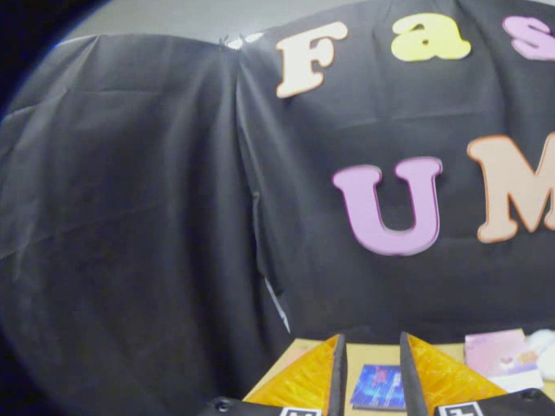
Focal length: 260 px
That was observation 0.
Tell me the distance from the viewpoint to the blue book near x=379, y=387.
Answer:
about 48.5 cm
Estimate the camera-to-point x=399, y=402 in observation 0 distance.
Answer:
about 40.8 cm
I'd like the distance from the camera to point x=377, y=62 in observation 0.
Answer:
about 70.5 cm
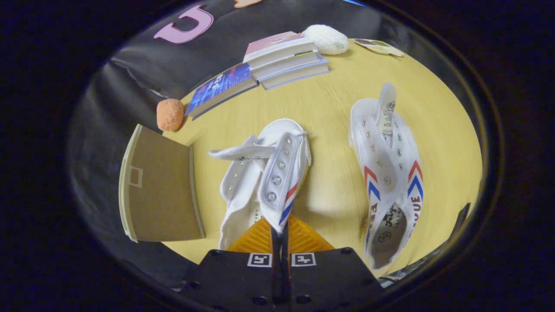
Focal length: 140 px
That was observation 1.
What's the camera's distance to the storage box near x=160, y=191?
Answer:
about 20.7 cm
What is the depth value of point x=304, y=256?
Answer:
about 6.4 cm
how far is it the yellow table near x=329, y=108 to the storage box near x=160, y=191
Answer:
about 37.5 cm
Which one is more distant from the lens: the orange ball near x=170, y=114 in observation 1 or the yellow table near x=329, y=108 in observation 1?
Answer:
the orange ball
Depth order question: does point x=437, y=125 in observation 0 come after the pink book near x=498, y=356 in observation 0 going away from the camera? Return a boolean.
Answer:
true
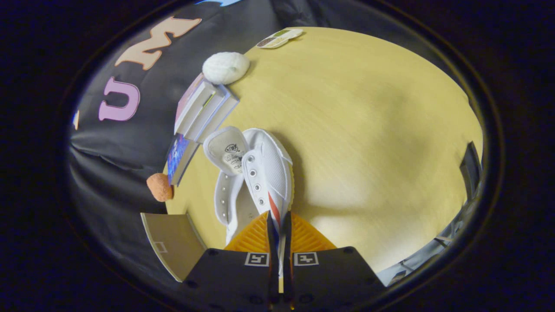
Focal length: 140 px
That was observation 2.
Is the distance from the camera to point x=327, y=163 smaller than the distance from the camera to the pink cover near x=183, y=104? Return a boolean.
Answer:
true
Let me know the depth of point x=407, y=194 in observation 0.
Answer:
about 72.4 cm
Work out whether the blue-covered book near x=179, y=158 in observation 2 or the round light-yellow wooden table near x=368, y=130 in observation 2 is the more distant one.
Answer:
the blue-covered book
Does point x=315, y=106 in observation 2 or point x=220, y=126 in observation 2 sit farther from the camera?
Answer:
point x=220, y=126 in observation 2
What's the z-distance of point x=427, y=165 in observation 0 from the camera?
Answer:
about 66.6 cm
